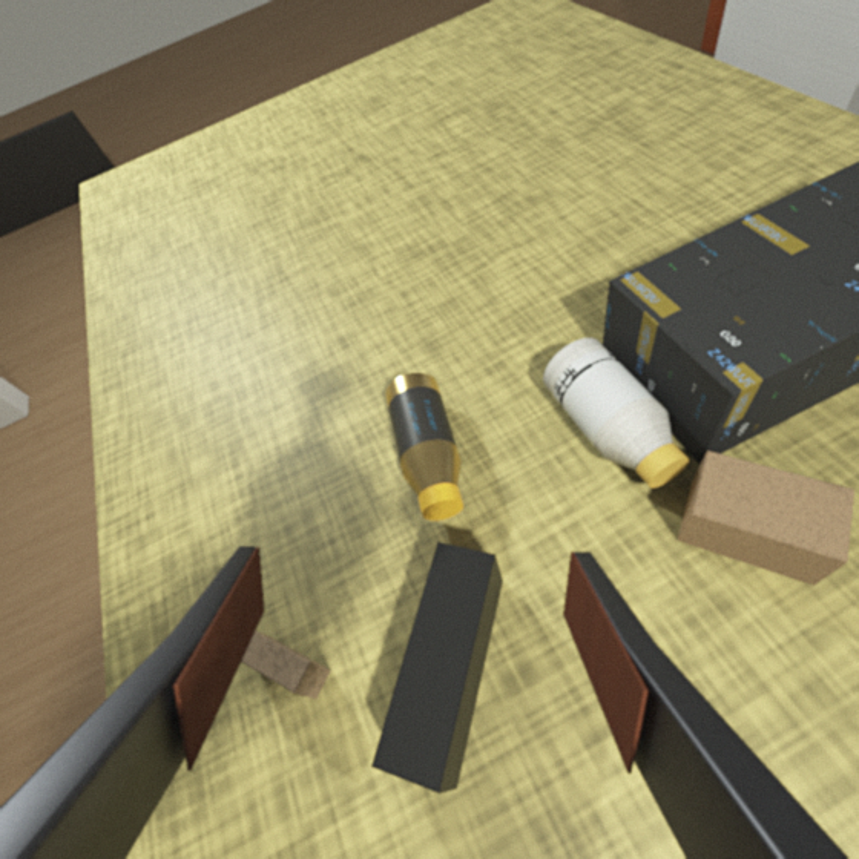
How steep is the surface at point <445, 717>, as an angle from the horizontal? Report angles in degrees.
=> 0 deg
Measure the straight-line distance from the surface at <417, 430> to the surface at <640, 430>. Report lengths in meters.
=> 0.151 m
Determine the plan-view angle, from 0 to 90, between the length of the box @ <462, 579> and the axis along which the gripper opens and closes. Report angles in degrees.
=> 73 deg
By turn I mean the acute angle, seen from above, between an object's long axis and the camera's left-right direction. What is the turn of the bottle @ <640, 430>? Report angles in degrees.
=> 65 deg
